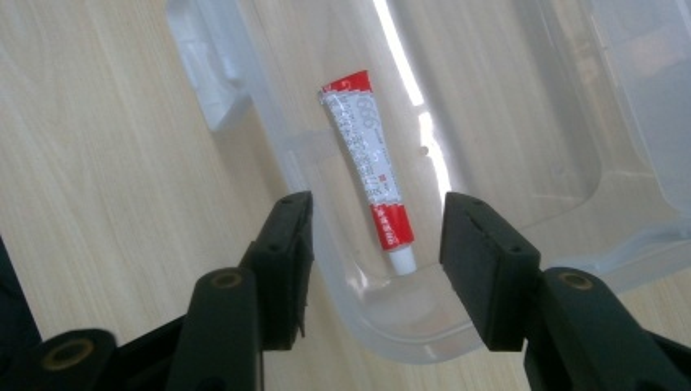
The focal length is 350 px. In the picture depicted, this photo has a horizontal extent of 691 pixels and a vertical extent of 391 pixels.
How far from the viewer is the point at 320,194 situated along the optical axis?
23.8 centimetres

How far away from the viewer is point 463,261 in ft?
0.293

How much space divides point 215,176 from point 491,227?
0.649 ft

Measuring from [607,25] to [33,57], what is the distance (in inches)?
15.00

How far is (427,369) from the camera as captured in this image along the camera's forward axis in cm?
24.8

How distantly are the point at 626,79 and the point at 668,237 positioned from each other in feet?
0.366

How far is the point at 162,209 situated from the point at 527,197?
0.248 meters

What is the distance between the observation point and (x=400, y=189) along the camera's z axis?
23.9 centimetres

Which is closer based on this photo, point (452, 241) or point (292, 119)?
point (452, 241)

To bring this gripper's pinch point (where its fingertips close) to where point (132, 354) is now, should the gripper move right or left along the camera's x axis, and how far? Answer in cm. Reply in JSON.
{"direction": "left", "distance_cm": 4.5}

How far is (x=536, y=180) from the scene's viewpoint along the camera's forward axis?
9.40 inches

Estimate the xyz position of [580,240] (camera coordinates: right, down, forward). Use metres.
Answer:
(0.163, 0.030, 0.241)

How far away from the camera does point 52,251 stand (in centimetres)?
23.9

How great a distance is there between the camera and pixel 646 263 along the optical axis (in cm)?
23.9

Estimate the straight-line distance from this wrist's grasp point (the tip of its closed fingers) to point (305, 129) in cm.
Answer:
13.8

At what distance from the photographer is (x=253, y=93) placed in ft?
0.477

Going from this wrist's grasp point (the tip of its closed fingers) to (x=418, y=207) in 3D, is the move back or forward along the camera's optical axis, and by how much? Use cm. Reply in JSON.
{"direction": "forward", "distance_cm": 12.7}

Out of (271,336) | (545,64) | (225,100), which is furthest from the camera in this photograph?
(545,64)

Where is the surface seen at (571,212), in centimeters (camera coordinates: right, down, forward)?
(15.5, 1.1, 24.0)

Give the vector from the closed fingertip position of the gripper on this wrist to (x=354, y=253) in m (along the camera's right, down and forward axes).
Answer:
(-0.002, 0.030, 0.128)

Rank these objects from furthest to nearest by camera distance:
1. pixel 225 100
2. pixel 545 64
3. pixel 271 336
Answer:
pixel 545 64 → pixel 225 100 → pixel 271 336

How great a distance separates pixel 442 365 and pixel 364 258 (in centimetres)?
9.6

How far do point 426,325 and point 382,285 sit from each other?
42mm

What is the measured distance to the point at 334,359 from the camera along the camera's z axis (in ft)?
0.805

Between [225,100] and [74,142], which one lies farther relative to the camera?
[74,142]

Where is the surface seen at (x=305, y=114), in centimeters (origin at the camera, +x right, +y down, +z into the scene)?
(-2.5, -5.4, 23.5)
